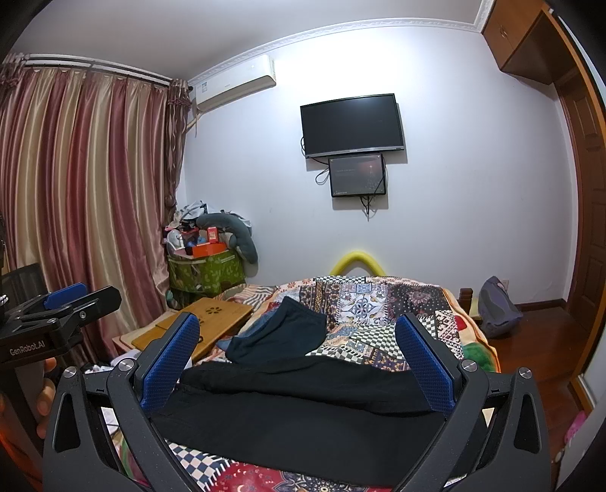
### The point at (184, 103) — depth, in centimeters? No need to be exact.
189 cm

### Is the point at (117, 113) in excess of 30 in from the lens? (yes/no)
Yes

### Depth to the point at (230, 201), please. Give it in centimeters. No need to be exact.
205 cm

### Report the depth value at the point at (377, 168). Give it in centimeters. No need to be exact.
147 cm

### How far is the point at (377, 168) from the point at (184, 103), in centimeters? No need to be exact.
204 cm

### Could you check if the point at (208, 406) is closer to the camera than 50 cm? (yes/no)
Yes

